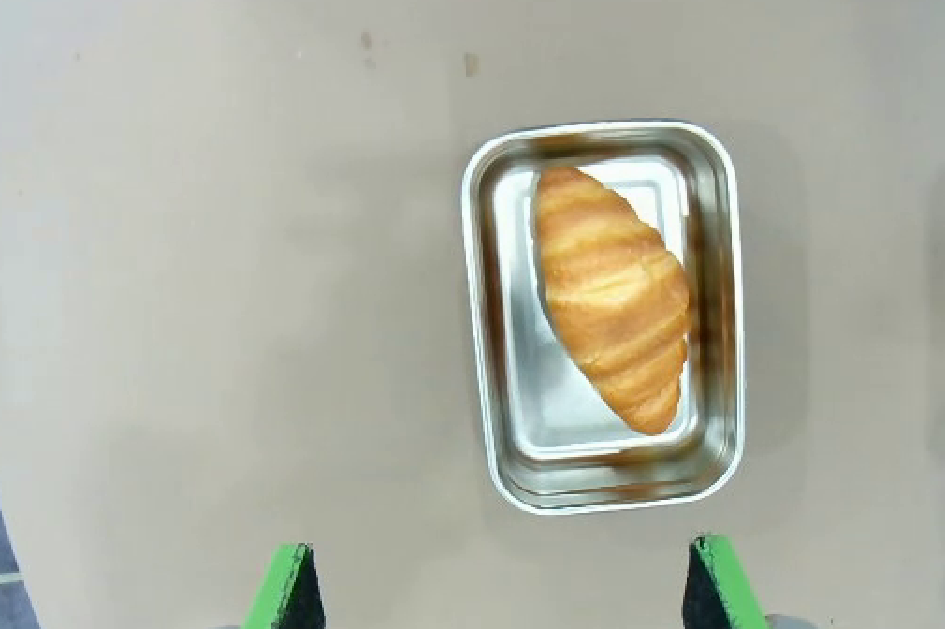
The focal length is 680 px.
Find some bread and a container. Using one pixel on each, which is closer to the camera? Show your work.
Bread: pixel (616, 287), depth ~ 31.3 cm
Container: pixel (562, 453), depth ~ 38.4 cm
Comparison: 31.3 < 38.4
Closer: bread
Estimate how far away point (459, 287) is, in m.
0.36
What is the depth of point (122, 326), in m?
0.38
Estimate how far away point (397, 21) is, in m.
0.33
